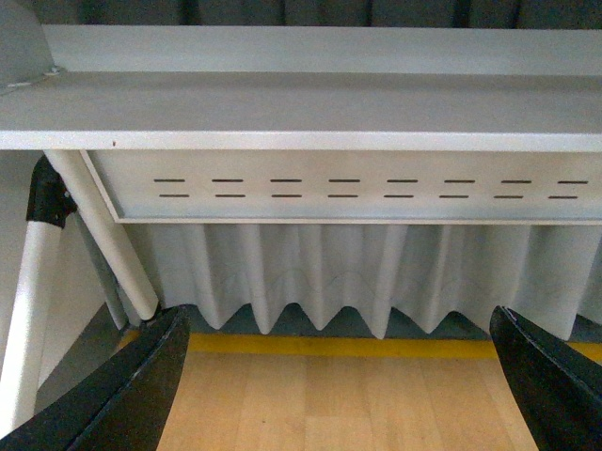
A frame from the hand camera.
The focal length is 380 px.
**Question:** How far is the spot at [106, 414] from the spot at [530, 328], in inches?
**Answer:** 3.5 in.

**Question:** Camera distance of the spot at [83, 17], in inches?
**Answer:** 19.2 in.

**Question:** Hey, which is nearer the camera, the spot at [106, 414] or the spot at [530, 328]?
**Answer:** The spot at [106, 414].

